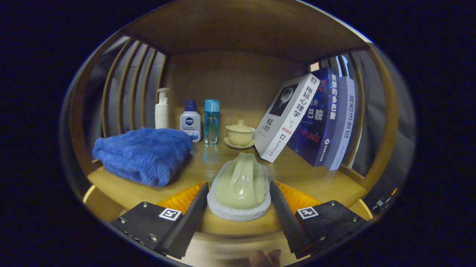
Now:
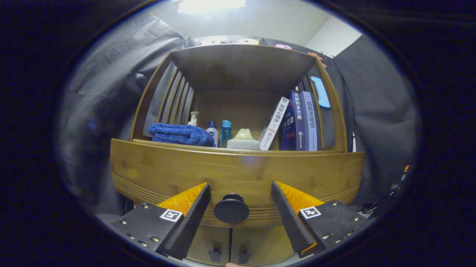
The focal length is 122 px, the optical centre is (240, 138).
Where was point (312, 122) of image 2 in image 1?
[348, 130]
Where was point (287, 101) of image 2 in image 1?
[317, 82]
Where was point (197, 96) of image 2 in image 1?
[171, 62]
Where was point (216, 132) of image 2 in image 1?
[197, 117]
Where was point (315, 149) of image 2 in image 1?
[337, 167]
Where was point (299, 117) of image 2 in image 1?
[332, 116]
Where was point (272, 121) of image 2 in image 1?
[290, 114]
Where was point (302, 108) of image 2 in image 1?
[339, 102]
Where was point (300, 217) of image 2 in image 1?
on the gripper
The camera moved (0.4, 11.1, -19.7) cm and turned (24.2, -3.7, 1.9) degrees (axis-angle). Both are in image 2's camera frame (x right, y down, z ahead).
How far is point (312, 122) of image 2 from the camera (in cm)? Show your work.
Match in image 1: (348, 130)
Lens distortion: too large to triangulate
Estimated depth ≈ 36.8 cm
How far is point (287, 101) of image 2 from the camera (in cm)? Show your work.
Match in image 1: (317, 82)
Lens distortion: too large to triangulate
Estimated depth ≈ 44.5 cm
